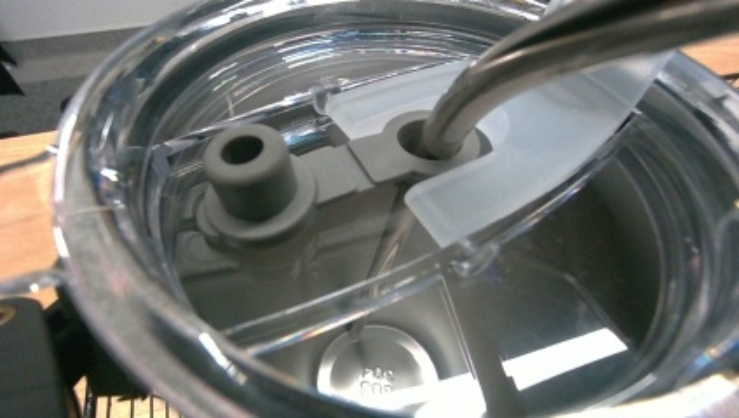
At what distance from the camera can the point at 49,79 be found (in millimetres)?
1281

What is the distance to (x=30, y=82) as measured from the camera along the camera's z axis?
4.159 feet

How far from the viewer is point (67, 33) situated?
1.367 m
